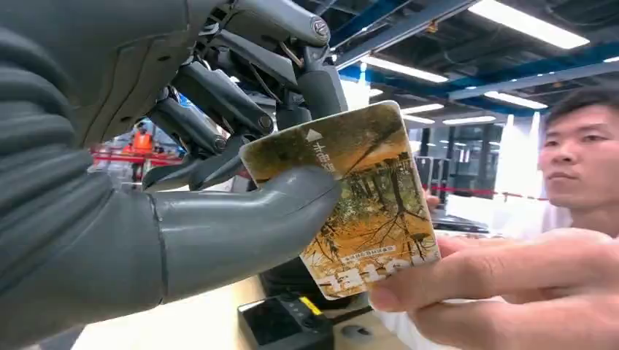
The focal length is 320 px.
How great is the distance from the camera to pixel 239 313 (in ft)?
1.97

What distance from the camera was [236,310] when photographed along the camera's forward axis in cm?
68.2

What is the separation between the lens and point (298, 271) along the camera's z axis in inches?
26.89

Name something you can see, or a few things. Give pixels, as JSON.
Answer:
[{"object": "card", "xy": [357, 203]}]

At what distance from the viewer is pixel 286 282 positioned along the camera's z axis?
0.67m

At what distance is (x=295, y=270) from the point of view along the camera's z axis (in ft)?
2.25
